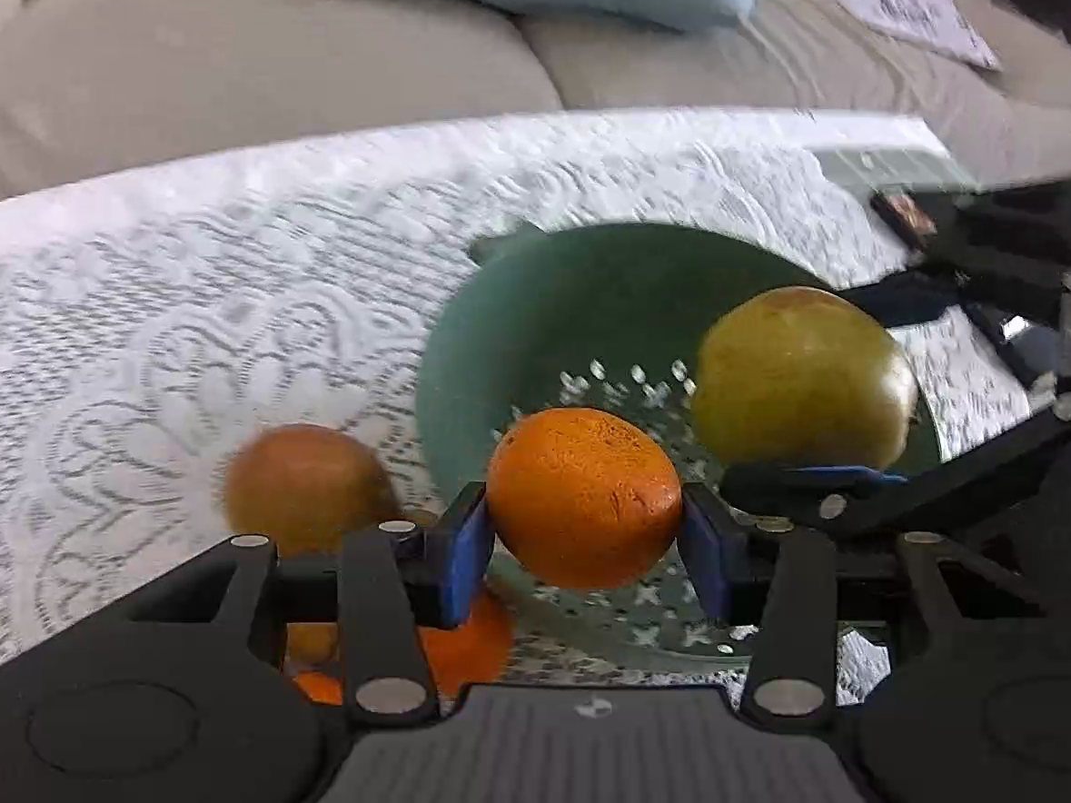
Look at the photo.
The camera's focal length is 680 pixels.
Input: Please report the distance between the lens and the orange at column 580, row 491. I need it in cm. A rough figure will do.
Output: Around 13 cm
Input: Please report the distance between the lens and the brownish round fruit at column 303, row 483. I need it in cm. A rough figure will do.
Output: Around 21 cm
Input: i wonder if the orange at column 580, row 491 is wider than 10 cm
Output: Nope
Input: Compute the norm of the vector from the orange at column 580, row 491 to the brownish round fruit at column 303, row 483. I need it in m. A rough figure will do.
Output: Around 0.13 m
